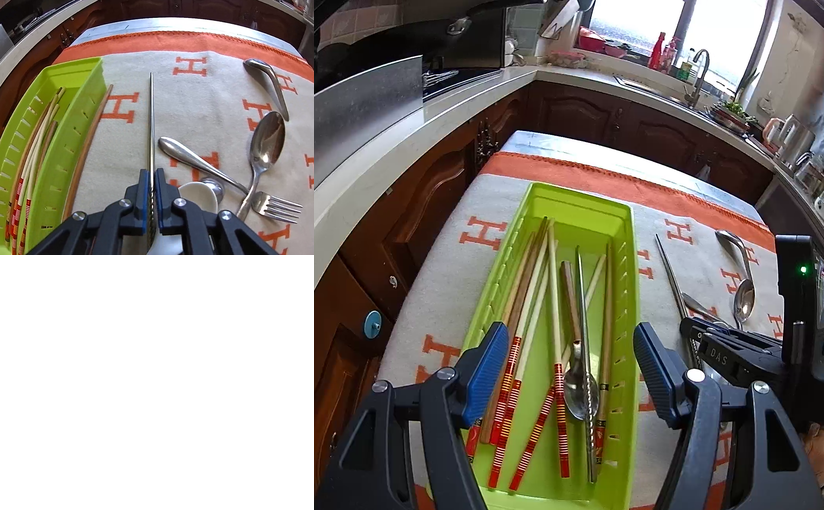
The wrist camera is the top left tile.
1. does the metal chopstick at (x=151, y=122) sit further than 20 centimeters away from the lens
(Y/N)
N
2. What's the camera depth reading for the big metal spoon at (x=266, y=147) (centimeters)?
The depth is 11.4 centimeters.
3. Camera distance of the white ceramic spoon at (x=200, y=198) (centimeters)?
Its depth is about 10.9 centimeters.
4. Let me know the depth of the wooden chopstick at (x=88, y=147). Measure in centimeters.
14.7 centimeters from the camera.
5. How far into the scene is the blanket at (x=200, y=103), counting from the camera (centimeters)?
16.3 centimeters from the camera.
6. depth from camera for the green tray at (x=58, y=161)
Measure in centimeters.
It's 10.7 centimeters away.
